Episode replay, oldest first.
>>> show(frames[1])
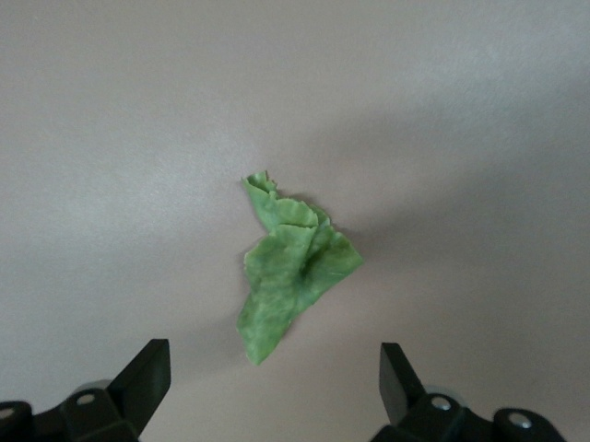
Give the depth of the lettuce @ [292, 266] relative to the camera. 24.5 cm
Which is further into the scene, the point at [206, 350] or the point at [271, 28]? the point at [206, 350]
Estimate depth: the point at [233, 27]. 23.8 cm
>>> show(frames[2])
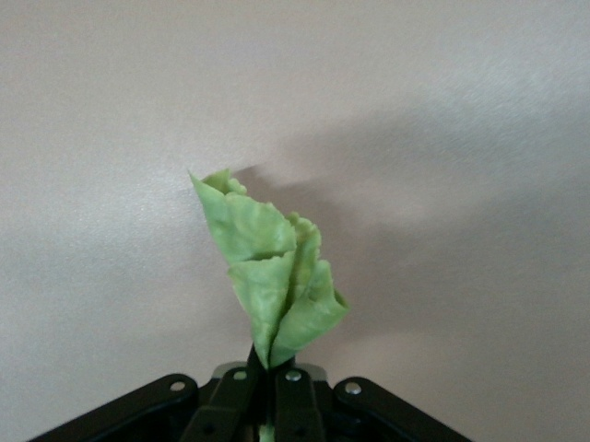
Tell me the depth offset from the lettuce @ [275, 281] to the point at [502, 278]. 6.2 cm
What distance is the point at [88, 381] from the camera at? 20.4 cm
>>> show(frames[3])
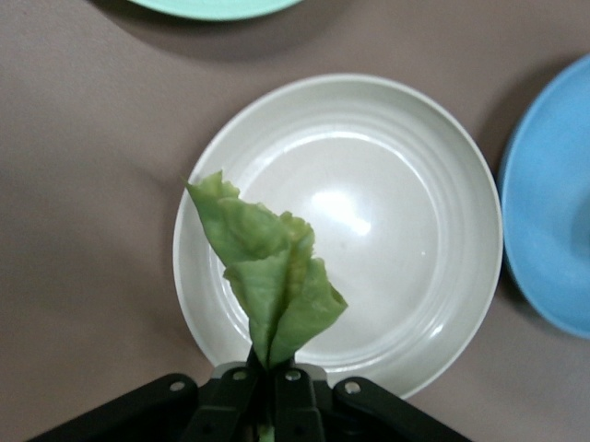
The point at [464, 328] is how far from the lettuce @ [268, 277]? 15.7 cm
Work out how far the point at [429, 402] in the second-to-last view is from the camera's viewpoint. 19.8 cm
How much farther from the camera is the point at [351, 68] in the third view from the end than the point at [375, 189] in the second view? 5.8 cm
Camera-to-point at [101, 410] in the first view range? 10.0 cm
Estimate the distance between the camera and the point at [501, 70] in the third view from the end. 24.0 cm
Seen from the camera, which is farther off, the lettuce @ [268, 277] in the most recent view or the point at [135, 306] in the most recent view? the point at [135, 306] in the most recent view
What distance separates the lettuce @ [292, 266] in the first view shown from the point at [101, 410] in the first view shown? 15.6 cm
